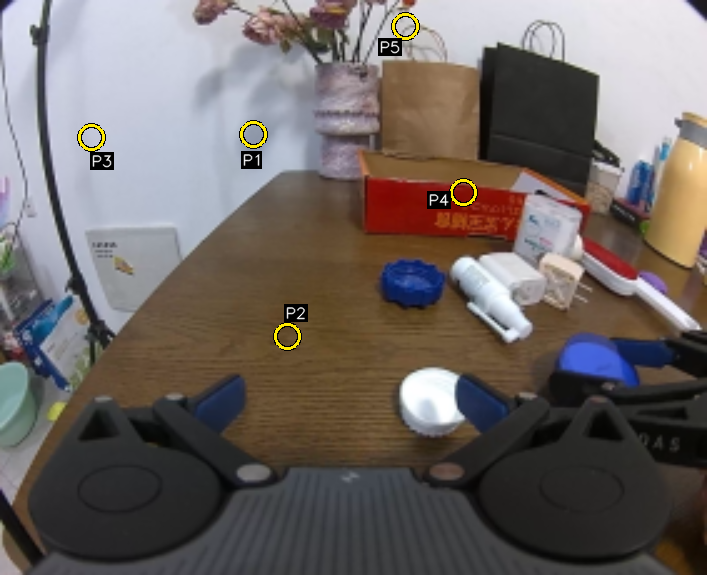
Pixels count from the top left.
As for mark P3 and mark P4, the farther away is mark P3.
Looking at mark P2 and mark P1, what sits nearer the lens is mark P2.
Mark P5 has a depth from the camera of 20.9 inches.
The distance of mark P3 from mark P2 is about 40.0 inches.
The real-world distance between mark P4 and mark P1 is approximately 22.1 inches.
